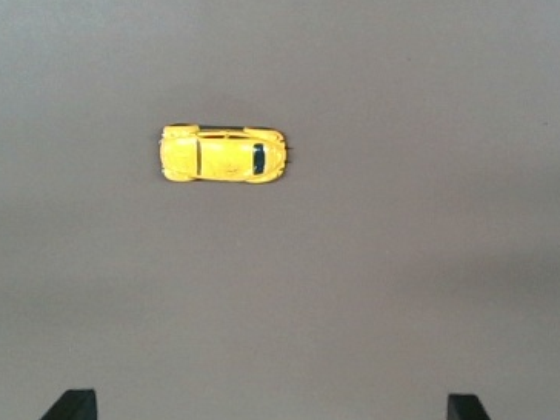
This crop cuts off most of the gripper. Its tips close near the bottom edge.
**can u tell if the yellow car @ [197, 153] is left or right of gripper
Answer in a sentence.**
With respect to the fingers, the yellow car @ [197, 153] is located on the left.

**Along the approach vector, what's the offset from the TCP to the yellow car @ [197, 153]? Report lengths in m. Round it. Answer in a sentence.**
Along the gripper's pointing direction, the yellow car @ [197, 153] lies ahead of the fingertips by 0.33 m.

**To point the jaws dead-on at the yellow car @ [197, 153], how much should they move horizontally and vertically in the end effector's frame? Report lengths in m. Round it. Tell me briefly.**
It's 0.08 m left and 0.05 m up.

